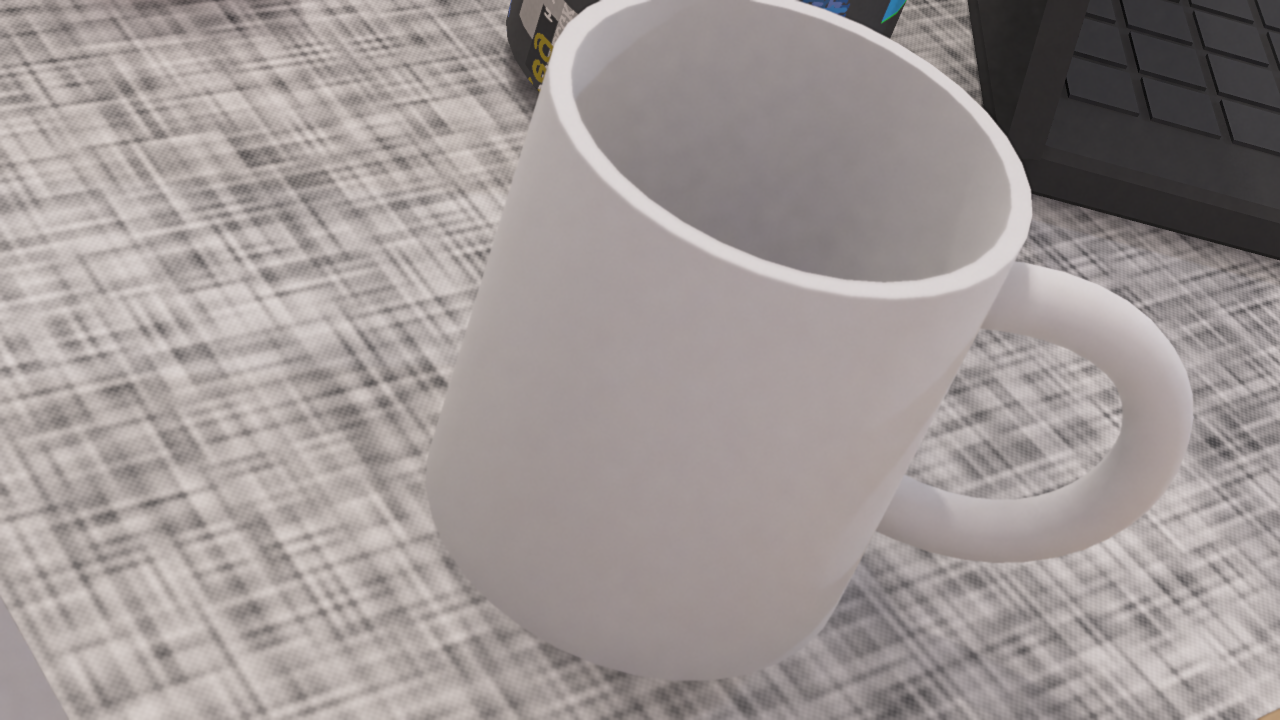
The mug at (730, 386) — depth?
27.5 centimeters

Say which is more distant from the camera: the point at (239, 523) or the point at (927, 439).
the point at (927, 439)

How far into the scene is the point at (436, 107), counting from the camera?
40.3 centimeters

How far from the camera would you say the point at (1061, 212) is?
43.9 centimeters

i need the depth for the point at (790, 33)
31.6 centimeters

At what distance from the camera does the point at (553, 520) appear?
29.8 centimeters

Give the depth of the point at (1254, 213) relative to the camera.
44.1 centimeters

